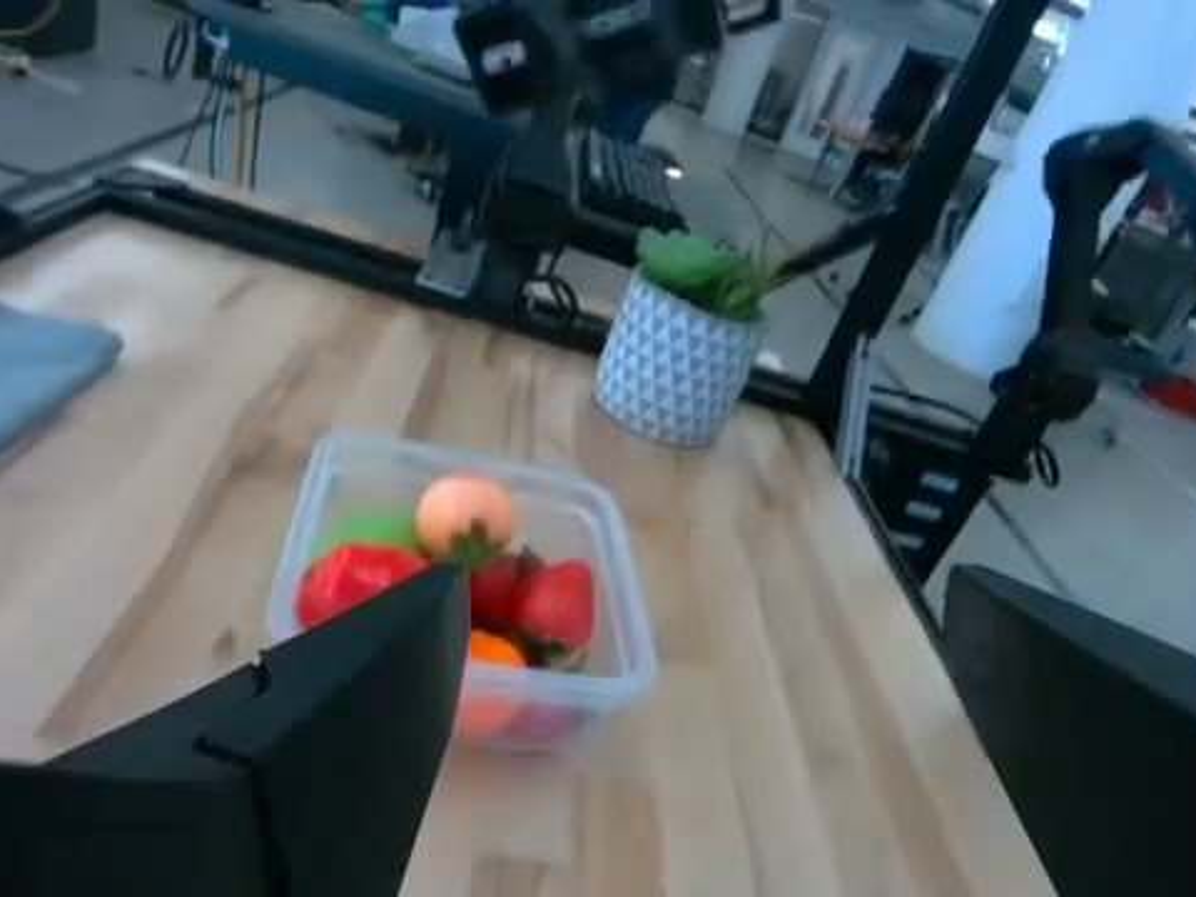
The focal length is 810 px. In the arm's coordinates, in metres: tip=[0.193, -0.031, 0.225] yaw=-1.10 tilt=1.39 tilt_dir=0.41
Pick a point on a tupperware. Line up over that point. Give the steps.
Tupperware: at (611, 671)
Going straight down, the gripper lands: below the image
Offset right in the image ≈ 0.046 m
Offset up in the image ≈ 0.189 m
Image right, in the arm's axes = (cos(yaw), sin(yaw)) = (cos(-1.10), sin(-1.10)) = (0.454, -0.891)
Image up, in the arm's axes = (-sin(yaw), cos(yaw)) = (0.891, 0.454)
Move = offset right × image right + offset up × image up = 0.046 × (0.454, -0.891) + 0.189 × (0.891, 0.454) = (0.189, 0.045) m
New position = tip + move = (0.193, -0.031) + (0.189, 0.045) = (0.382, 0.014) m
Distance to move = √(0.189² + 0.045²) = 0.194 m
Lined up to begin with (within 0.02 m)? 0.194 ≥ 0.02, so no
